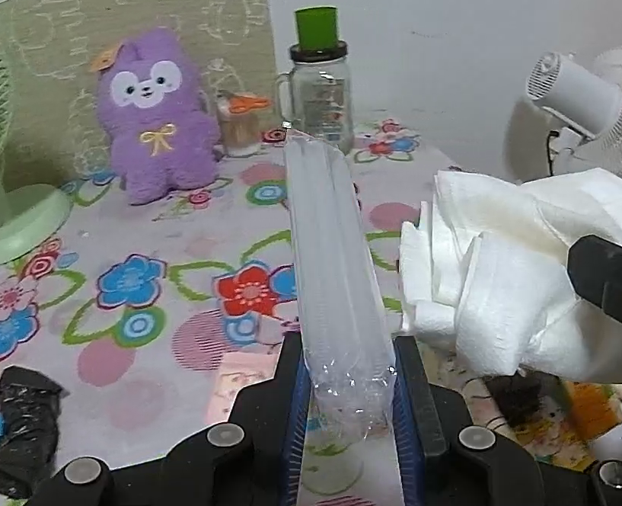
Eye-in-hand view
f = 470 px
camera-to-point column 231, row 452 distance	8 cm
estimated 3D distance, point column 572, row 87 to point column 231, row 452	74 cm
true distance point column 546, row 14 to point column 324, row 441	82 cm
